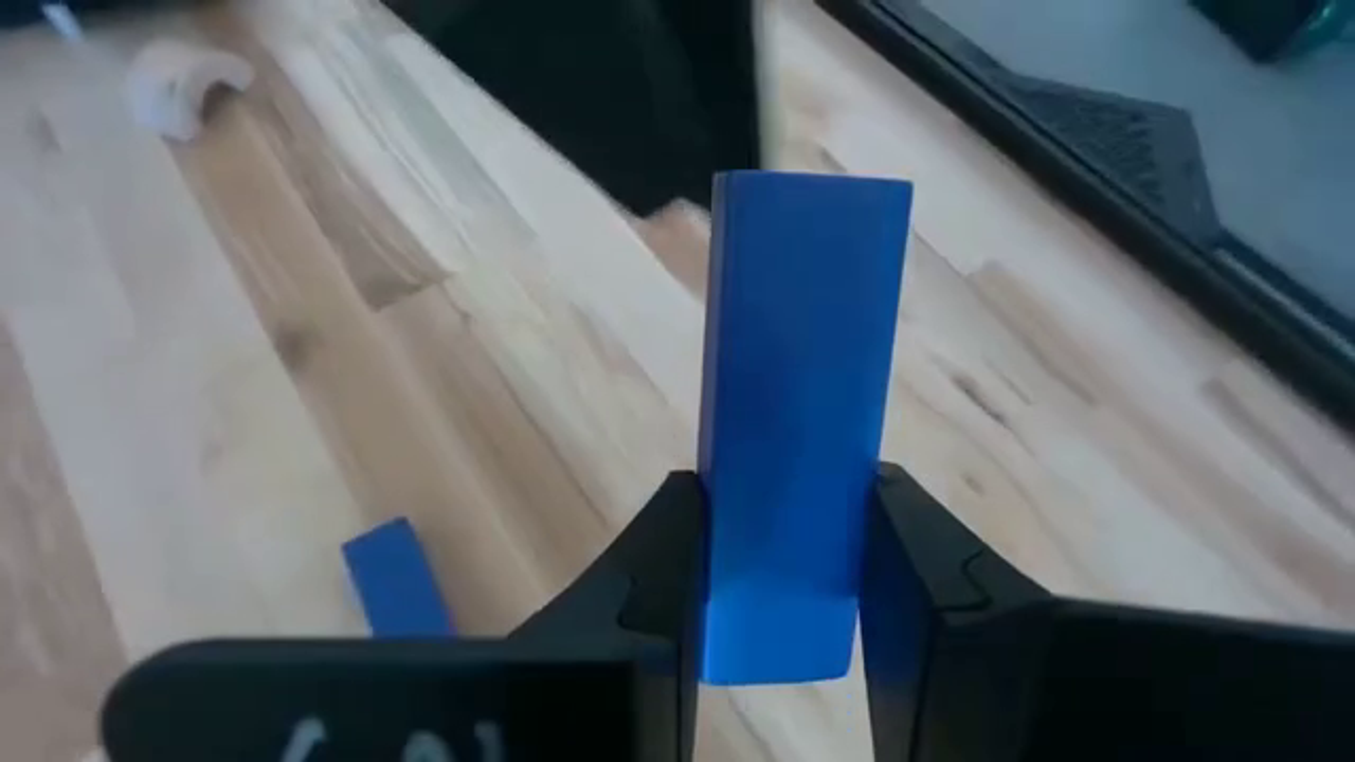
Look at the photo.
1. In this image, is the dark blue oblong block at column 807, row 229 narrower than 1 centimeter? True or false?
false
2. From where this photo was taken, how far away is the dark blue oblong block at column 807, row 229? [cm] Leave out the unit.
8.7
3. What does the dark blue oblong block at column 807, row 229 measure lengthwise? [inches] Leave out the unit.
2.7
